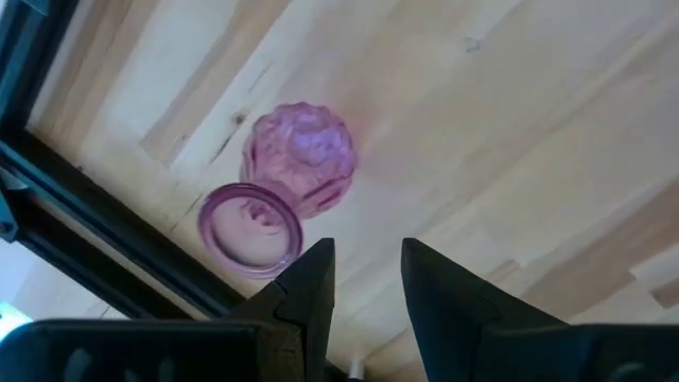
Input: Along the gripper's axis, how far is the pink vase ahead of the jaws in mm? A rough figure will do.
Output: 49 mm
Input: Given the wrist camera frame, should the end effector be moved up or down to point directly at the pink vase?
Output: up
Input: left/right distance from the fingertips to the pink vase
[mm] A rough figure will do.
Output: 29 mm to the left
